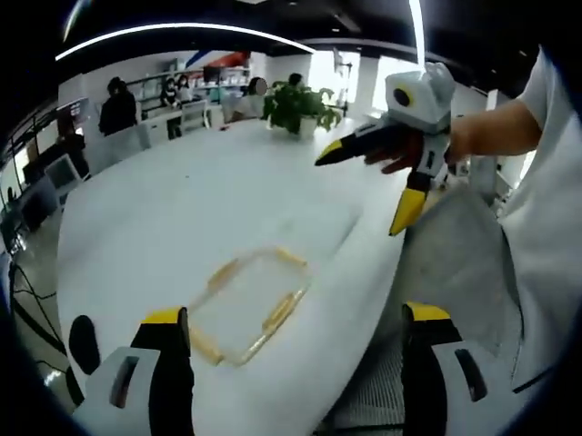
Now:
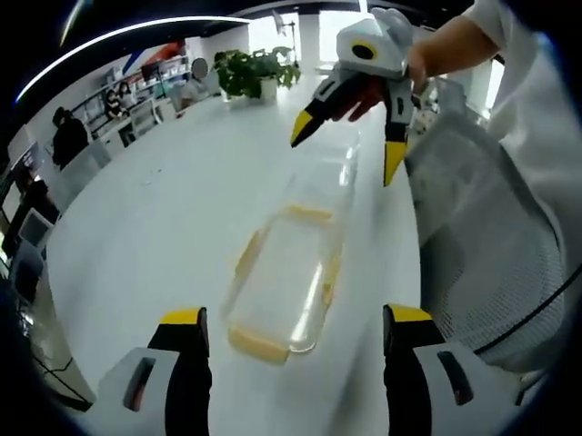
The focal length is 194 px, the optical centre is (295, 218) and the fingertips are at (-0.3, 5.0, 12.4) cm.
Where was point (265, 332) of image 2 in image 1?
[212, 339]
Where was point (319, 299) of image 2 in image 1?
[264, 328]
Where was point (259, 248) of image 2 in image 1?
[234, 273]
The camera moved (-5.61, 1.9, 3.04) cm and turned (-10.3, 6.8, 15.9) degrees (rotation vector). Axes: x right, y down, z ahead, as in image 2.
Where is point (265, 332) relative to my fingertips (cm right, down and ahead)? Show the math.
In image 1: (212, 339)
Lens distortion: too large to triangulate
Depth ≈ 17.5 cm
Right of the camera ≈ -3.2 cm
Down from the camera ≈ 11.9 cm
Offset = (right, down, depth) - fingertips = (-3.2, 11.9, 17.5) - (-0.3, 5.0, 12.4) = (-2.9, 6.9, 5.1) cm
Would the fingertips close on that exact spot? no
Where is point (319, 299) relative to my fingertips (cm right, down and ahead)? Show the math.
In image 1: (264, 328)
Lens distortion: noticeable, but triangulation still works here
Corrected for the turn = (264, 328) rotated by (10.3, -6.8, -15.9) degrees = (269, 294)
Disparity in x = 269 - 319 = -50 px
Pixels from centre = 269 - 295 = -26 px
Depth = (focal length · move right - pixels from centre · move ahead) / disparity = (194 · (-5.61) - (-26) · 3.04) / (-50) = (-1088.34 - (-79.04)) / (-50) = -1009.3 / (-50) = 20.2 cm
Right of the camera ≈ 2.7 cm
Down from the camera ≈ 9.1 cm
Offset = (right, down, depth) - fingertips = (2.7, 9.1, 20.2) - (-0.3, 5.0, 12.4) = (3.0, 4.1, 7.8) cm
Would the fingertips close on that exact spot? no
